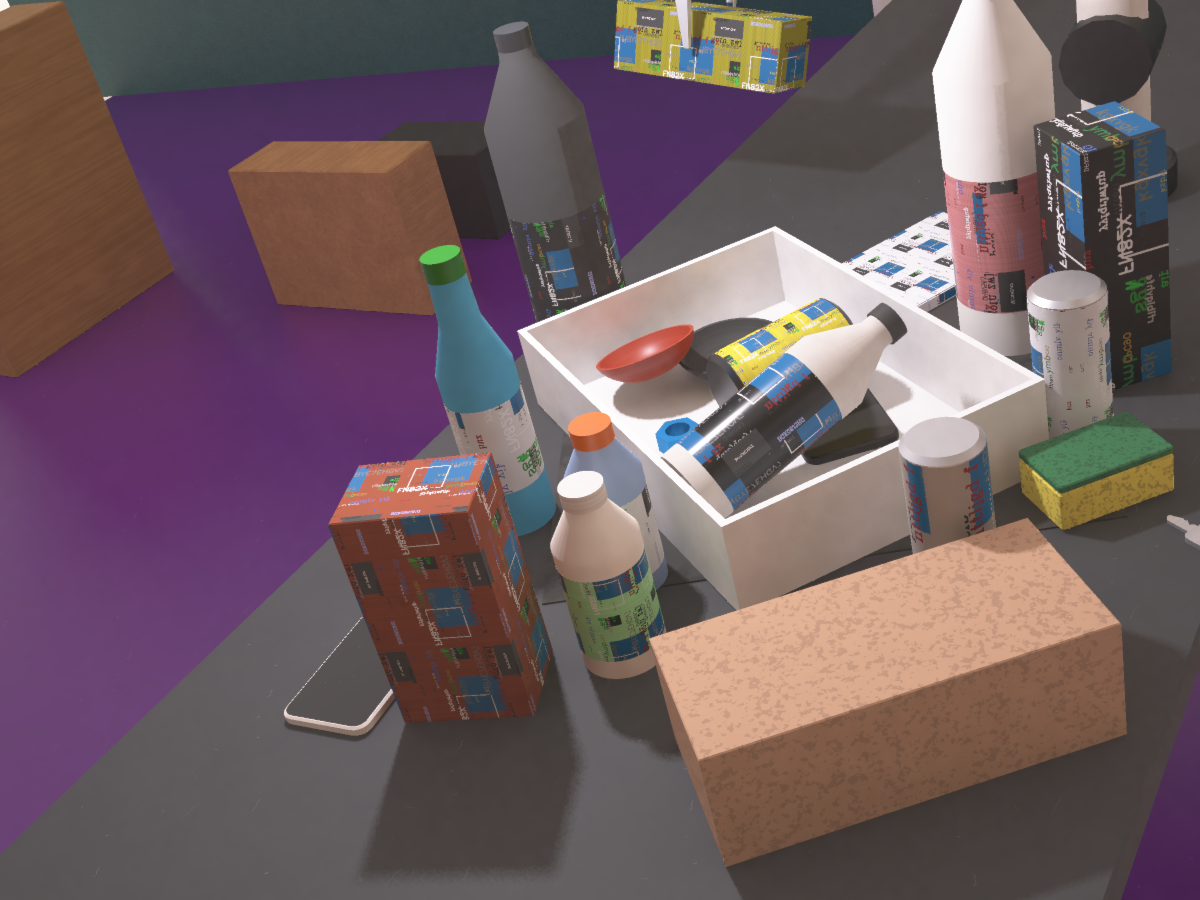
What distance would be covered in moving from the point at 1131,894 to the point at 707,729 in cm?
117.0

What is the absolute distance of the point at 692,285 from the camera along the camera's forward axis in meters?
1.33

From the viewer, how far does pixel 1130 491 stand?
3.320 feet

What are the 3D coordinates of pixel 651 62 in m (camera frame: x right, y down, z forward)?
(0.053, -0.400, 1.533)

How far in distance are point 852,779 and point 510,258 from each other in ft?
9.92

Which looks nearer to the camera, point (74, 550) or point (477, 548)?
point (477, 548)

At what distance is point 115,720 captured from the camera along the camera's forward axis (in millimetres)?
2489

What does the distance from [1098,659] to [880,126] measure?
39.78 inches

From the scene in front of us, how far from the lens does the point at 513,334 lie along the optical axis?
3381 millimetres

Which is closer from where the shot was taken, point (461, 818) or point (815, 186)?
point (461, 818)

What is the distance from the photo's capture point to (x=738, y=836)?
2.701ft

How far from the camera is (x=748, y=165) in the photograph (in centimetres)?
169.1

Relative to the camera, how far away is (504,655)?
0.95m

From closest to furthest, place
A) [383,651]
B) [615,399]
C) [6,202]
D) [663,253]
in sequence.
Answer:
[383,651], [615,399], [663,253], [6,202]

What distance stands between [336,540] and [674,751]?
24.7 centimetres

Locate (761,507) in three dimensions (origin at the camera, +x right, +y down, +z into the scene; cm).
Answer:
(10.7, 3.8, 98.5)

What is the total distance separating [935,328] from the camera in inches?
44.94
